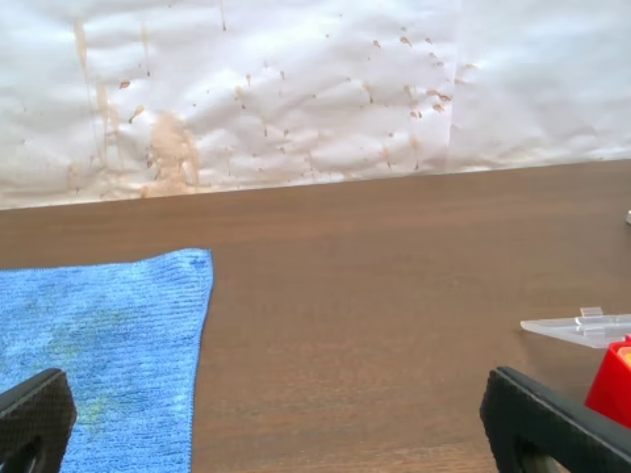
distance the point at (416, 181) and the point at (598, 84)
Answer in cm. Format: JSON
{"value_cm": 27.4}
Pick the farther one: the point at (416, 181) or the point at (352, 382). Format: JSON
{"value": "point at (416, 181)"}
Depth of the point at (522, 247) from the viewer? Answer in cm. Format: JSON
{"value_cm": 46.4}
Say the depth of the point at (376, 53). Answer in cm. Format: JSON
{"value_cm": 55.7}
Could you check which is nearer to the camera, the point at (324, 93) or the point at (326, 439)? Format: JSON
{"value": "point at (326, 439)"}
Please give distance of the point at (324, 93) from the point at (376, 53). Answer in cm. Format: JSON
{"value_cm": 8.2}
